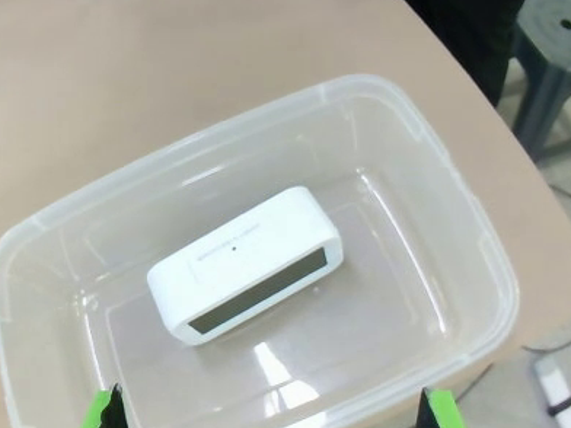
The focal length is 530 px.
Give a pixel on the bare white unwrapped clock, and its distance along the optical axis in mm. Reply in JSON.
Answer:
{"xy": [243, 264], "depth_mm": 349}

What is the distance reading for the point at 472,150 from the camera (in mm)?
441

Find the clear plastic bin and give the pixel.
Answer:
(50,223)

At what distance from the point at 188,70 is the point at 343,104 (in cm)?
21.5

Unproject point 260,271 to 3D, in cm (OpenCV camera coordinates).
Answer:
(-1.7, 3.8, 34.6)

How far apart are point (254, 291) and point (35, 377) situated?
0.17m

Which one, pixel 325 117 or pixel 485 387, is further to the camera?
pixel 485 387

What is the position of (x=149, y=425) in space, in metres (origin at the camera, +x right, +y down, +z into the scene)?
(-0.105, 0.166, 0.382)

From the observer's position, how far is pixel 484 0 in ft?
2.28

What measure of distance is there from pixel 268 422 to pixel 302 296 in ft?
0.33

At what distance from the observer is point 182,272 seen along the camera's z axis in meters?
0.35

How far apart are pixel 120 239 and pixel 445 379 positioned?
266 millimetres

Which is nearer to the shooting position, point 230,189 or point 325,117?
point 325,117

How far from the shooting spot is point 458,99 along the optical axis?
463 millimetres

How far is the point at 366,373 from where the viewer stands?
1.245 feet

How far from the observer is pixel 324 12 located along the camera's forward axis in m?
0.53

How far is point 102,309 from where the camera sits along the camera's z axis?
0.43 metres

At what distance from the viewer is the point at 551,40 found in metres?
1.06

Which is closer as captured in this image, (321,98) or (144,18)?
(321,98)
